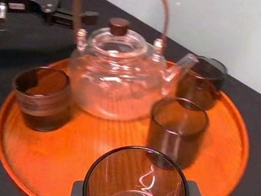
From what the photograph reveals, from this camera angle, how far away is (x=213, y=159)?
31.9cm

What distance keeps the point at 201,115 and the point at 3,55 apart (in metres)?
0.391

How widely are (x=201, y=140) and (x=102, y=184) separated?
0.138 metres

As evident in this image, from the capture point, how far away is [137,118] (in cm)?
35.7

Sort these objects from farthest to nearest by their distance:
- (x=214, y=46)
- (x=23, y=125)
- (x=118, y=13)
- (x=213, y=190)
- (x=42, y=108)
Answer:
1. (x=118, y=13)
2. (x=214, y=46)
3. (x=23, y=125)
4. (x=42, y=108)
5. (x=213, y=190)

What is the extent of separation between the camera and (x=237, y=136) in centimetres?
35.4

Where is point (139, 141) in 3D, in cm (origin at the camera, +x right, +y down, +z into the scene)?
(1.2, 5.6, 33.7)

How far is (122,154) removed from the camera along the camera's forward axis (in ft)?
0.617

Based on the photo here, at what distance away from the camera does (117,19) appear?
1.128ft

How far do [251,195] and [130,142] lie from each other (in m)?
0.152

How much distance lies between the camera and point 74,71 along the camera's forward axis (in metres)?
0.352

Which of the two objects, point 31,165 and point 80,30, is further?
point 80,30

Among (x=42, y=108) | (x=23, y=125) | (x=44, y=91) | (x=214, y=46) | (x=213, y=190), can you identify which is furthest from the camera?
(x=214, y=46)

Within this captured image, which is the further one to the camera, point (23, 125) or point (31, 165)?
point (23, 125)

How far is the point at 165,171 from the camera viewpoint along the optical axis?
186mm

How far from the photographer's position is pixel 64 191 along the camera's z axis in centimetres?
26.7

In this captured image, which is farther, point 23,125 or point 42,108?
point 23,125

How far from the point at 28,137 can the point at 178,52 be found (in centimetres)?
37.2

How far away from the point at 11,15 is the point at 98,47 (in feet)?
1.469

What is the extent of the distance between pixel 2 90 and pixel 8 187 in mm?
188

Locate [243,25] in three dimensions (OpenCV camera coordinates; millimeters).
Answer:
(200, -128, 468)

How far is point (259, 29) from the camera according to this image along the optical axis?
446mm

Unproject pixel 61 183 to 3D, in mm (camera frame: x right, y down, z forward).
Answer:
(-75, 92, 275)
